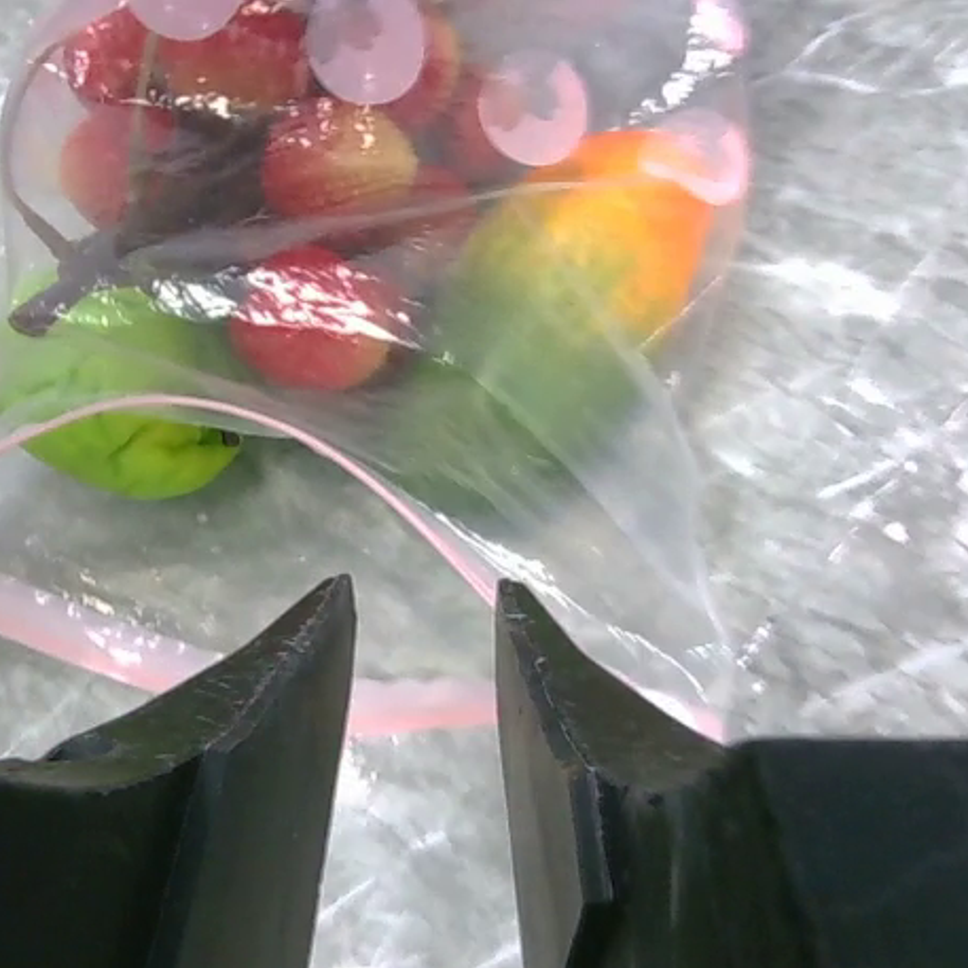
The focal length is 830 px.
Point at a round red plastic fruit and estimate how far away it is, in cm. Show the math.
Position in the image: (314, 323)
Endpoints: (251, 292), (383, 359)
Size in pixels = sqrt((383 - 251)^2 + (359 - 292)^2) = 148 px
Physical size ≈ 3.3 cm
Depth = focal length * physical size / size in pixels = 830 * 3.3 / 148 = 18.5 cm
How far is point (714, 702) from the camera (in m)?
0.236
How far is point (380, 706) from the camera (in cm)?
24.5
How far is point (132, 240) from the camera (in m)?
0.185
